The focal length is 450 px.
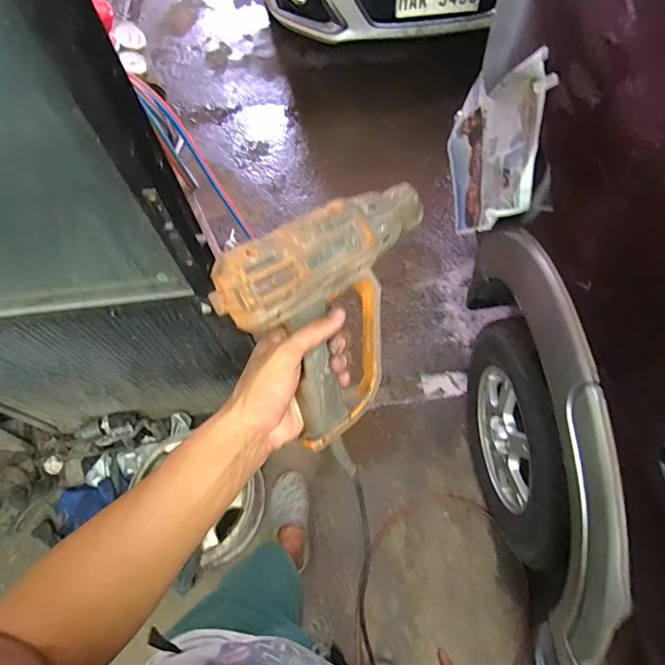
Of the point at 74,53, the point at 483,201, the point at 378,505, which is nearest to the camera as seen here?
the point at 74,53

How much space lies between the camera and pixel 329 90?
2535mm

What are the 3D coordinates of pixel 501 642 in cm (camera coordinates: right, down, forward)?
(47.3, 86.7, 124.5)

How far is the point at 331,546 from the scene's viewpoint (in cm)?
134.8

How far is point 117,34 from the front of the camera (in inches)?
42.39

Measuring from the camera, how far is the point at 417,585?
132.7 cm

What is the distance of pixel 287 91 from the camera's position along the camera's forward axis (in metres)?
2.384

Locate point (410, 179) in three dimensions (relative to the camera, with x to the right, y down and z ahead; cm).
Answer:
(42.9, -84.1, 245.3)

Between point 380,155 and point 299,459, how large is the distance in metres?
1.850

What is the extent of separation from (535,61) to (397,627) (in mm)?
1428

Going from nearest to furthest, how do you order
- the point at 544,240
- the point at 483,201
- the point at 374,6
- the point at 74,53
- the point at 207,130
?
the point at 74,53 → the point at 544,240 → the point at 483,201 → the point at 374,6 → the point at 207,130

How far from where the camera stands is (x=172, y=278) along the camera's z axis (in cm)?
86.5

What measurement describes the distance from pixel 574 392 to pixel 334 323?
514 millimetres

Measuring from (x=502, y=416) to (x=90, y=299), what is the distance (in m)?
1.018

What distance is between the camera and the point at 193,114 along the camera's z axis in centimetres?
232.6

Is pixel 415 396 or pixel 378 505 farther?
pixel 415 396

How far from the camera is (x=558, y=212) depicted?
92.1 cm

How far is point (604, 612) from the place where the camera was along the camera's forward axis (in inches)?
27.49

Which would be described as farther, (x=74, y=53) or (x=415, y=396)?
(x=415, y=396)

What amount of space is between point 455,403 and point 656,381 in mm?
773

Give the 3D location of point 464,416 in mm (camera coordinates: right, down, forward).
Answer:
(449, 287, 1515)

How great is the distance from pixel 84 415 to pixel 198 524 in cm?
131.1

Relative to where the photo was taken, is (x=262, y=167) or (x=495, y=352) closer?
(x=495, y=352)
